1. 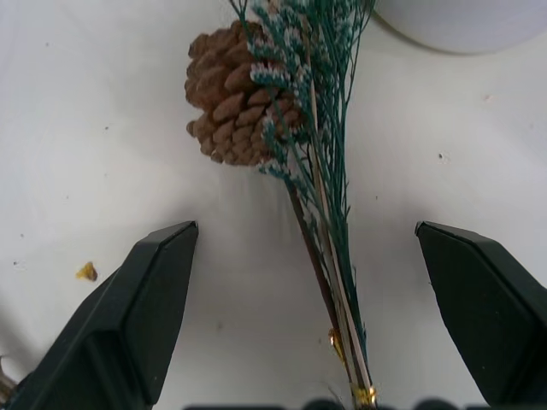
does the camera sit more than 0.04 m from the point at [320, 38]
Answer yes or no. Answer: Yes.
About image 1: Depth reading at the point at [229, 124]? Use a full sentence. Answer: The distance between the lens and the point at [229, 124] is 0.091 m.
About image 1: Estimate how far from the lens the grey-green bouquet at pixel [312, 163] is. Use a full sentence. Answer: The grey-green bouquet at pixel [312, 163] sits 0.093 m from the camera.
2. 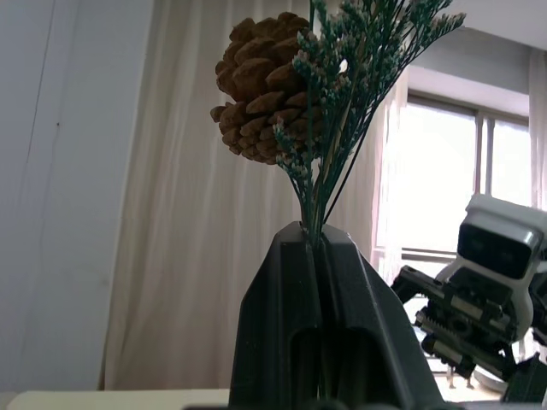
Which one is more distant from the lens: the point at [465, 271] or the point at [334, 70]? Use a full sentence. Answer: Of the two, the point at [465, 271] and the point at [334, 70], the farther is the point at [465, 271].
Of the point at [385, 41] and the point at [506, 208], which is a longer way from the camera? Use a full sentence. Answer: Depth comparison of the point at [385, 41] and the point at [506, 208]: the farther is the point at [506, 208].
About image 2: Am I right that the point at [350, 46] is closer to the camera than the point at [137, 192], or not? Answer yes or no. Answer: Yes.
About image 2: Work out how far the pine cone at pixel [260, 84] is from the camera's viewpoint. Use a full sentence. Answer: From where the picture was taken, the pine cone at pixel [260, 84] is about 0.097 m away.
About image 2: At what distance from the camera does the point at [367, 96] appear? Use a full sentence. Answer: As far as I can tell, the point at [367, 96] is 0.085 m from the camera.
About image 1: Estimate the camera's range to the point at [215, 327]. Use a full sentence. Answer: The point at [215, 327] sits 0.100 m from the camera.
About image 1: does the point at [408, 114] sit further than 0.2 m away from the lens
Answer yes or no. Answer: No.
